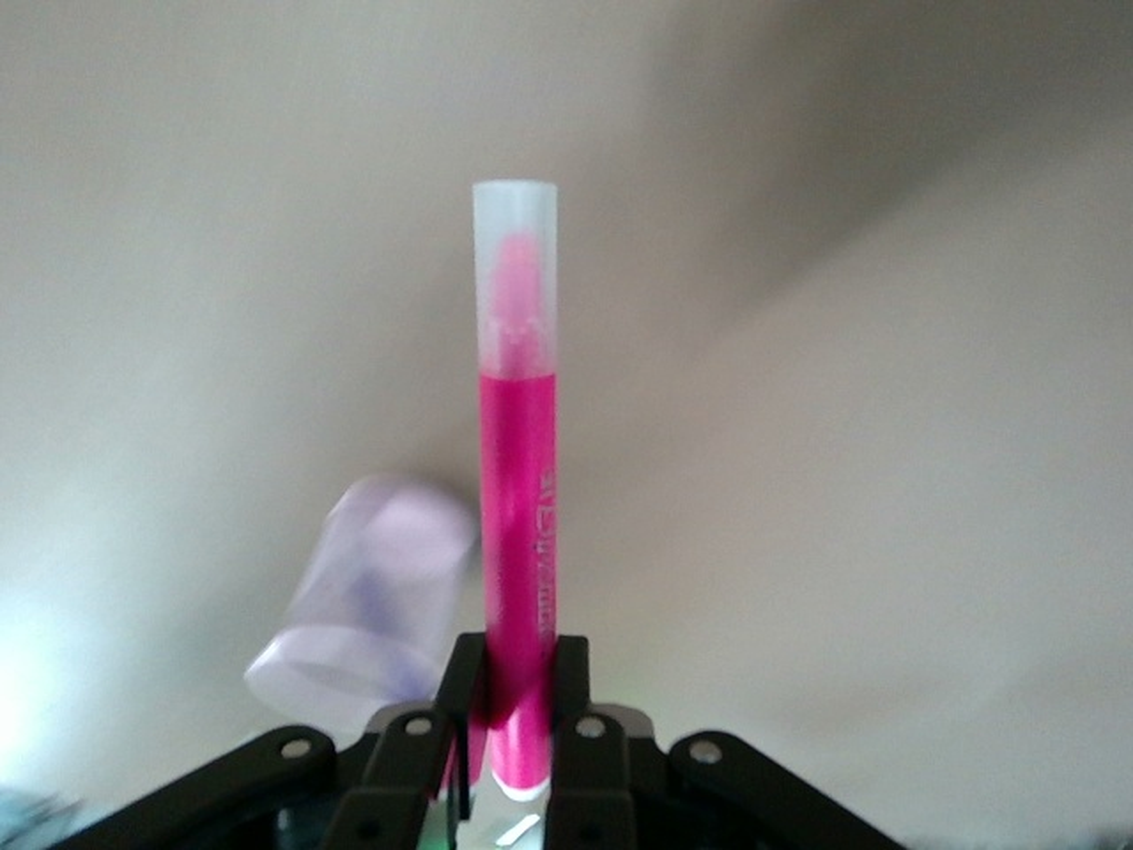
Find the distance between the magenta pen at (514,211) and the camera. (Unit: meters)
Maybe 0.118 meters.

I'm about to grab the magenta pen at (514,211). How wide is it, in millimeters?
I'd estimate 14 millimeters.

